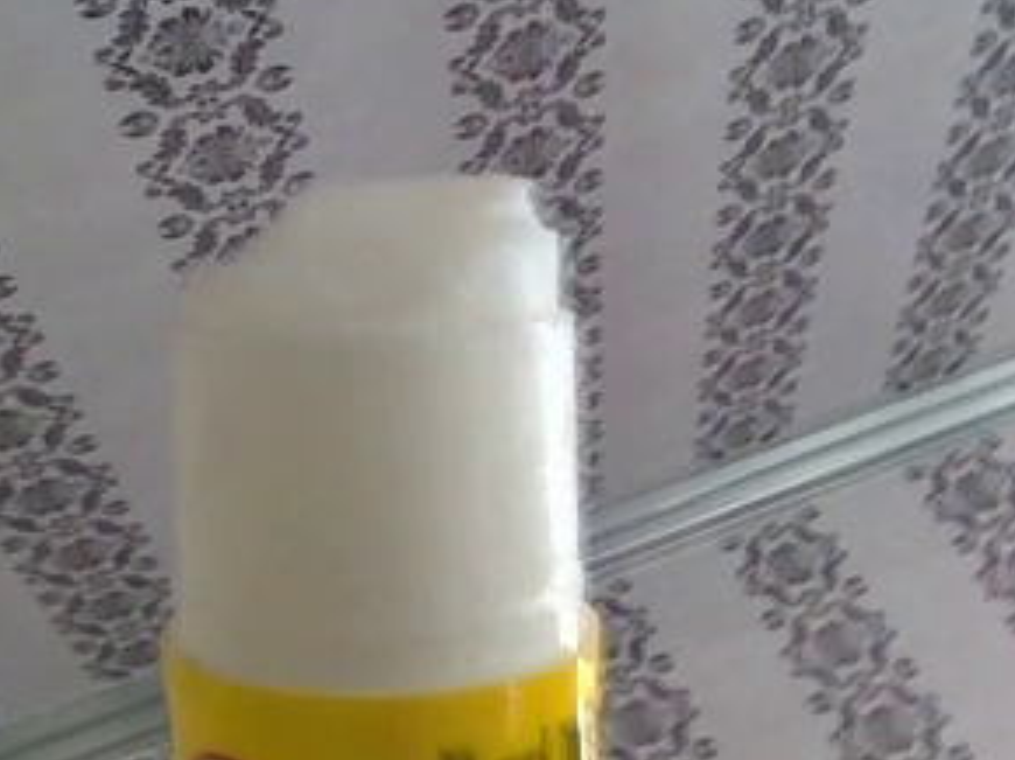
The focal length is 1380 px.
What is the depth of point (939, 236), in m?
0.792
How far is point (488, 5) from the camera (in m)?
0.556
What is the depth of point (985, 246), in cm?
81.9
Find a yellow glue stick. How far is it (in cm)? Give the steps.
Pixel: (383, 653)
Opposite edges: (173, 723), (597, 709)
Apparent size = √((597 - 173)² + (723 - 709)²) = 424 px
Physical size ≈ 2.4 cm
Distance = focal length × physical size / apparent size = 1380 × 2.4 / 424 = 7.8 cm
